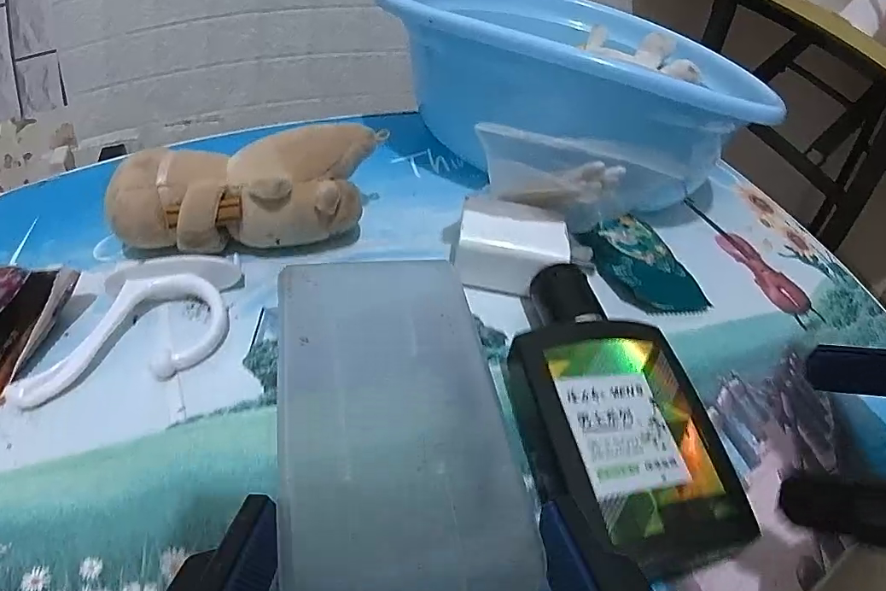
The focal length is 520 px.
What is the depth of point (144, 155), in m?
0.183
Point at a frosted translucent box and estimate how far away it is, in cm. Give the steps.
Pixel: (395, 431)
Edge pixels: (278, 453), (512, 424)
Size in pixels = √((512 - 278)² + (453 - 424)²) = 236 px
True size ≈ 5.8 cm
Depth = focal length · true size / size in pixels = 520 · 5.8 / 236 = 12.8 cm
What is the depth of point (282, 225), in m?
0.197
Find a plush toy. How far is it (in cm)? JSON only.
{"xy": [241, 201], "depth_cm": 18.9}
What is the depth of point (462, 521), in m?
0.110
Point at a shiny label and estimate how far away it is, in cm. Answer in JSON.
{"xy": [634, 431], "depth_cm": 14.4}
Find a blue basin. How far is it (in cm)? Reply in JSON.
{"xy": [574, 81], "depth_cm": 18.7}
